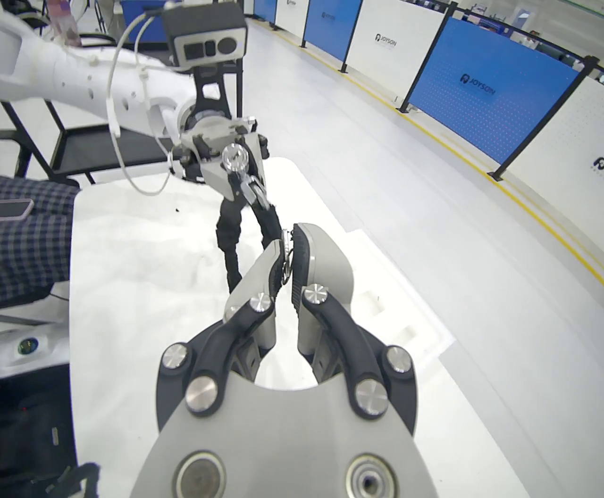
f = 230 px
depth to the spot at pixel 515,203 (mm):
2197
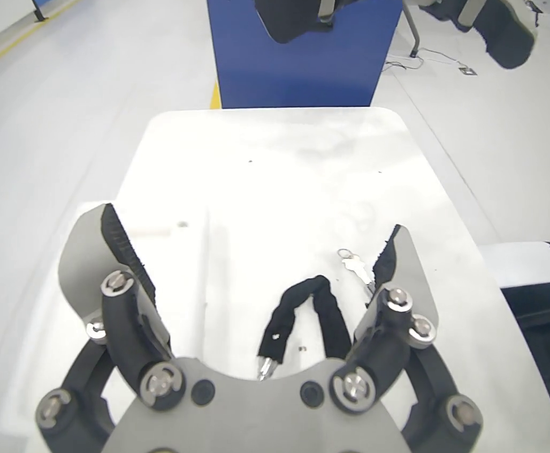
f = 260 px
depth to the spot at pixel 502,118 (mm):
1726
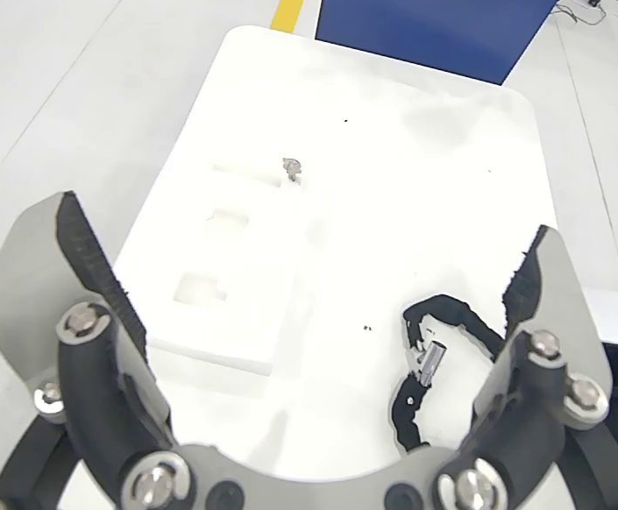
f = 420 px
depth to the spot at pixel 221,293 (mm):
483
